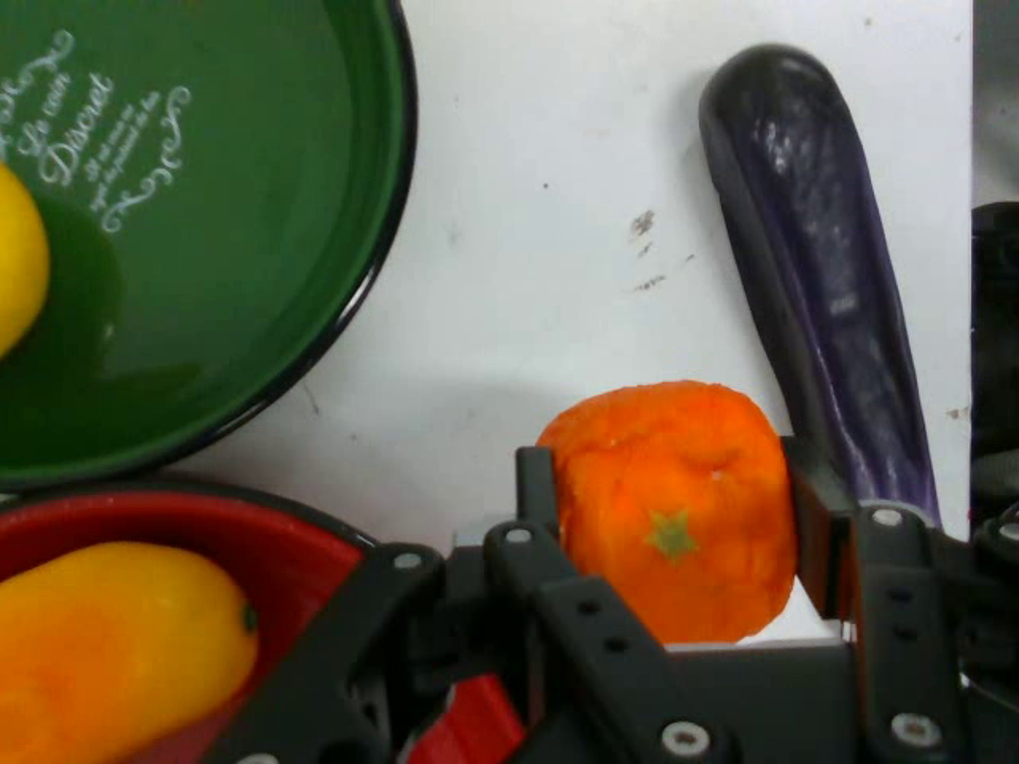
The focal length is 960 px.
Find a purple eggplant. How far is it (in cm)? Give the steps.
Pixel: (820, 263)
Opposite edges: (752, 312), (894, 271)
Span in the image = √((894 − 752)² + (312 − 271)²) = 148 px
Physical span ≈ 4.3 cm
Depth = focal length × physical span / span in the image = 960 × 4.3 / 148 = 27.9 cm
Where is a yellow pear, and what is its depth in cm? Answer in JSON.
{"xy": [18, 253], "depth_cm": 27.0}
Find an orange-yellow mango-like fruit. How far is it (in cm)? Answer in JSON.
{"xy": [110, 645], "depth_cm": 24.5}
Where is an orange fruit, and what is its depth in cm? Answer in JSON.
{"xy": [679, 510], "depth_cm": 17.5}
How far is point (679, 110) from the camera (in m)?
0.317
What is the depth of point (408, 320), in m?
0.309
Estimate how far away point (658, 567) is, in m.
0.174
